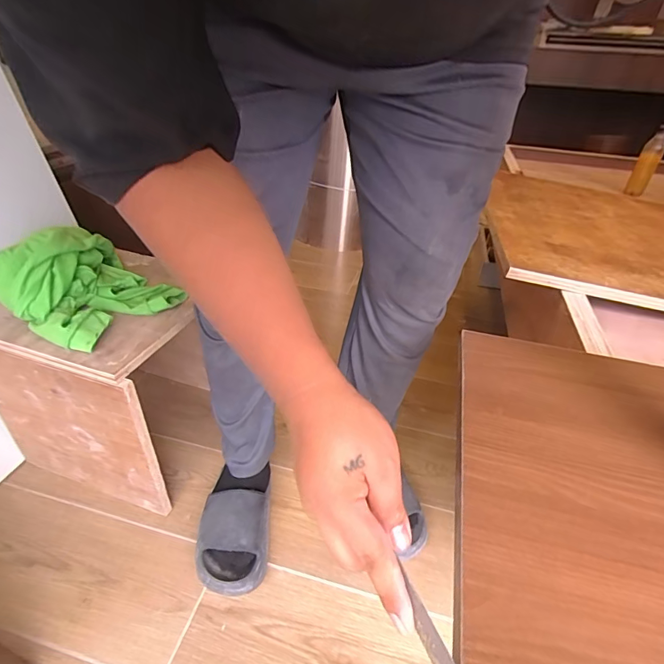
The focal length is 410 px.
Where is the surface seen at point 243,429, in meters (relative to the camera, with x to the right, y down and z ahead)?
(-0.148, 0.165, 0.662)

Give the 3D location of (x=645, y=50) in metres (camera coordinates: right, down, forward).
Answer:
(1.452, -1.285, 2.163)

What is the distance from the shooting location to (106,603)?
567mm

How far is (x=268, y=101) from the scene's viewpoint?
1.459ft

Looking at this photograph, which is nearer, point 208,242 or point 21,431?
point 208,242

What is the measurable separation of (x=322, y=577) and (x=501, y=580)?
461 mm

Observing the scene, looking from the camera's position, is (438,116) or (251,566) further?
(251,566)

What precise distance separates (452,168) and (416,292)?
14.1cm

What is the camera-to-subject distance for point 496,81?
1.453 ft

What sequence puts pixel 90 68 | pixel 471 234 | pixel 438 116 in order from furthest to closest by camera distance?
pixel 471 234 > pixel 438 116 > pixel 90 68

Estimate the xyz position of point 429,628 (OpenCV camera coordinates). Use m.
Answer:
(0.057, 0.177, 0.225)

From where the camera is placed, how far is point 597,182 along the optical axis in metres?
1.528

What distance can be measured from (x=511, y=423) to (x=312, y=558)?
1.463 feet

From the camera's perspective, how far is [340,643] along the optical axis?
1.808 ft

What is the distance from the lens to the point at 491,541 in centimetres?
27.9

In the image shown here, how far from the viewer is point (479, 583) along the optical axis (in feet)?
0.832

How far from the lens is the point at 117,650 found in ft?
1.694

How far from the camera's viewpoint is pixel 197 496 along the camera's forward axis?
0.734 metres

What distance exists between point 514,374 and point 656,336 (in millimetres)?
347

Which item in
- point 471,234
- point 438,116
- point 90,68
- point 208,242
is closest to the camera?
point 90,68

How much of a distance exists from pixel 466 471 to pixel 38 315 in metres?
0.605

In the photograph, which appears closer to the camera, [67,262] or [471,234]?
[471,234]

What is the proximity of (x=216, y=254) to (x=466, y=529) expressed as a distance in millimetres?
266
